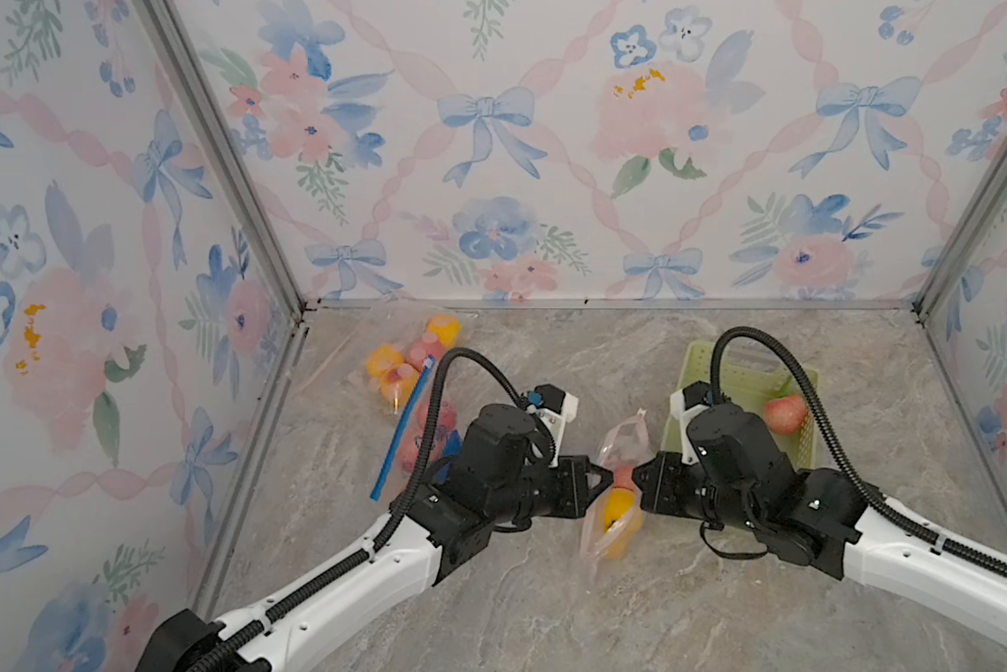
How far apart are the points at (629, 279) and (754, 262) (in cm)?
22.6
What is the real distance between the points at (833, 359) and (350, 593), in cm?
92.0
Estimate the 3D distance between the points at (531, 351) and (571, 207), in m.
0.254
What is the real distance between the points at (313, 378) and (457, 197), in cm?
38.6
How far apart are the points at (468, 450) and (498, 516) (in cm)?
8.7
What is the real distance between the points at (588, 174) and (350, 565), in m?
0.750
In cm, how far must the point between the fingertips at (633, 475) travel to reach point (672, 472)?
10.3
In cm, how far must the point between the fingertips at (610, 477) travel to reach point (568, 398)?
11.9
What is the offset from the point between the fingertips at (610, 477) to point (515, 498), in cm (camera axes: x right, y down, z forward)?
-10.4, 0.3, -12.2
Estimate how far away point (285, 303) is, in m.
1.221
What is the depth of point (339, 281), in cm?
122.3
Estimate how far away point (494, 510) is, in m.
0.662
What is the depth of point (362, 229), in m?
1.136
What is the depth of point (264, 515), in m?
0.971
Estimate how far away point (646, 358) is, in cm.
115.0
